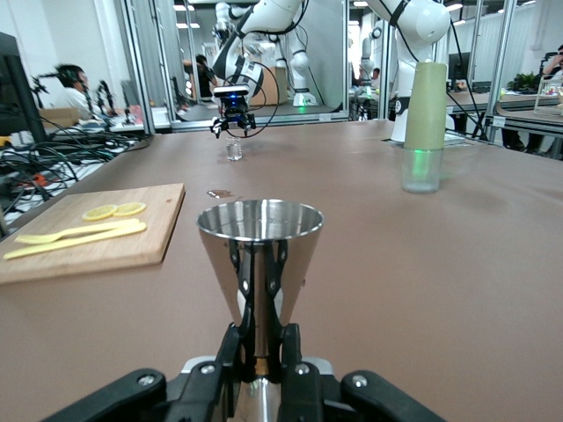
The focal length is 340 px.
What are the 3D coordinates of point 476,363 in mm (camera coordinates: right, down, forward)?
(150, 117, 266)

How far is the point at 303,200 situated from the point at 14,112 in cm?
104.1

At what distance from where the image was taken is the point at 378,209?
1.935 feet

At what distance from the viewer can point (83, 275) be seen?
1.389ft

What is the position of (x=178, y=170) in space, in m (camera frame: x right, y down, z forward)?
(-0.291, -0.120, 0.929)

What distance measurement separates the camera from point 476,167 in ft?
2.666

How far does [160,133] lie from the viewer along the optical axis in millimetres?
2268

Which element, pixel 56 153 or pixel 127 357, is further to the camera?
pixel 56 153

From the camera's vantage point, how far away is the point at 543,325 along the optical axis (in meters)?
0.301

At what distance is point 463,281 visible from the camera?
372 millimetres

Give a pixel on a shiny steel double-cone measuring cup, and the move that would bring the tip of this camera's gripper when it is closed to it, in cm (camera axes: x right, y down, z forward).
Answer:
(259, 251), offset (0.2, -5.1, -5.7)

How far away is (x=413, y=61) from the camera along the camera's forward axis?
1.035 meters

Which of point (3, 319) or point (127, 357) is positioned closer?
point (127, 357)

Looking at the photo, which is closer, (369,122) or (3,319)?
(3,319)

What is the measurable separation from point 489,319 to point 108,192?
69.7 cm

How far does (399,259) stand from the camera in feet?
1.386

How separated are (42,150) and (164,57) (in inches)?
53.41

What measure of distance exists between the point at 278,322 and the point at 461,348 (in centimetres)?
22.7
